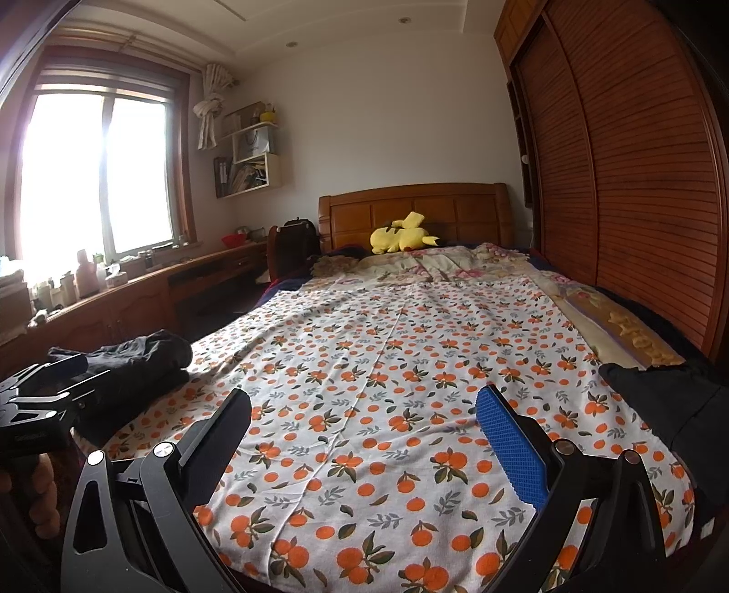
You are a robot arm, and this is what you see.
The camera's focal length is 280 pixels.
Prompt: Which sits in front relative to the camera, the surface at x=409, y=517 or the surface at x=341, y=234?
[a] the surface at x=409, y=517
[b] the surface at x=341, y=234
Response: a

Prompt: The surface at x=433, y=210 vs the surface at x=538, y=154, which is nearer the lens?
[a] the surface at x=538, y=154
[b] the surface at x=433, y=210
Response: a

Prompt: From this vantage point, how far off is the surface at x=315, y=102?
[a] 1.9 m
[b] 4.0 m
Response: a

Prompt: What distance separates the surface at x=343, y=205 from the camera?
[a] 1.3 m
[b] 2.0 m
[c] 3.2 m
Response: b

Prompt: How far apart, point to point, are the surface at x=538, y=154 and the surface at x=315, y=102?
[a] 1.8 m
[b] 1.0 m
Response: a

